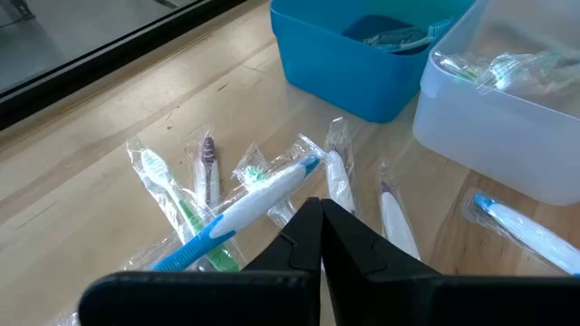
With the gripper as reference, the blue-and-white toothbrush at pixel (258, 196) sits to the left.
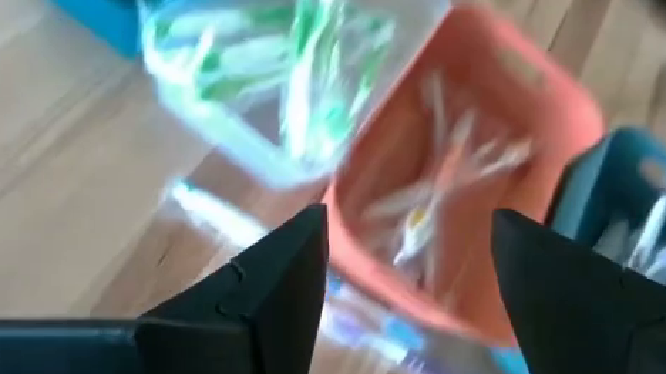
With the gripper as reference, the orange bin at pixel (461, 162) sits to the right.
